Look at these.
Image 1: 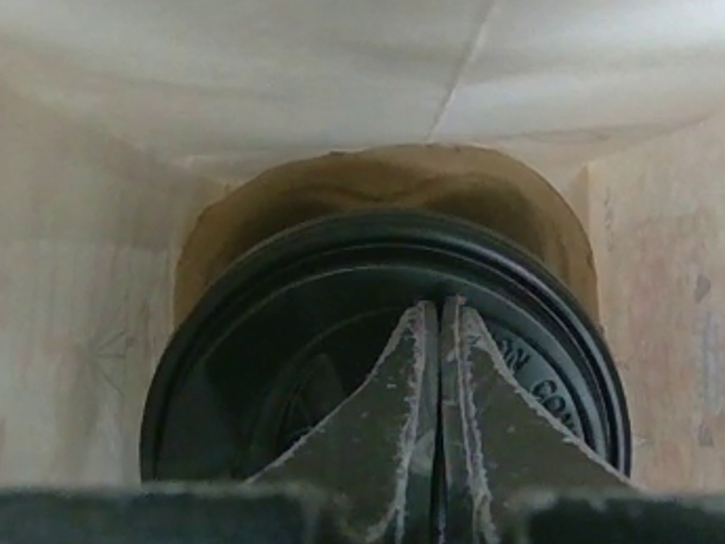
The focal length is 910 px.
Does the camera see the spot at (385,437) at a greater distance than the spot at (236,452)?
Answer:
no
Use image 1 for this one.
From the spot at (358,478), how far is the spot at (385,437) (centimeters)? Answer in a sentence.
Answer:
The direct distance between the spot at (358,478) and the spot at (385,437) works out to 1.1 cm.
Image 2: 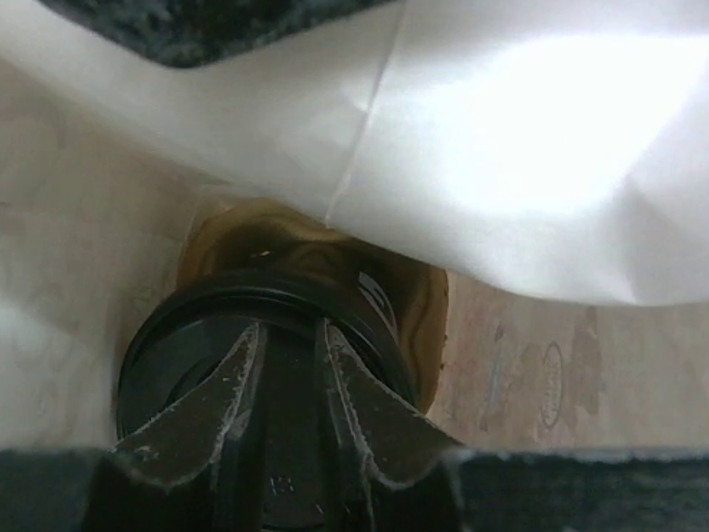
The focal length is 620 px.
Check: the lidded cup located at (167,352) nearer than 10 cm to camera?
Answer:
no
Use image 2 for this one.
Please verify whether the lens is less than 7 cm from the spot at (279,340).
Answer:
no
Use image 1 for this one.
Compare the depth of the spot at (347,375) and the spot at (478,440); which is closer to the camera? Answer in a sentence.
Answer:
Of the spot at (347,375) and the spot at (478,440), the camera is closer to the spot at (478,440).
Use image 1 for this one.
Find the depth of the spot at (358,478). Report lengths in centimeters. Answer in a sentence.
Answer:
Relative to the camera, the spot at (358,478) sits at a depth of 8.0 cm.
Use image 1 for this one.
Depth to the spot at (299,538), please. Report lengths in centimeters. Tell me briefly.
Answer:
The spot at (299,538) sits 3.4 cm from the camera.
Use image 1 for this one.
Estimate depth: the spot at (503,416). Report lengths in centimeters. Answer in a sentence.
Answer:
In camera coordinates, the spot at (503,416) has a depth of 9.5 cm.
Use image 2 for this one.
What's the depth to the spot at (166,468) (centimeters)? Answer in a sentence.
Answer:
The camera sees the spot at (166,468) at a depth of 6.7 cm.
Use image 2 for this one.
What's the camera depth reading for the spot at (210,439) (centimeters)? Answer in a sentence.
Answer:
The distance from the camera to the spot at (210,439) is 7.9 cm.
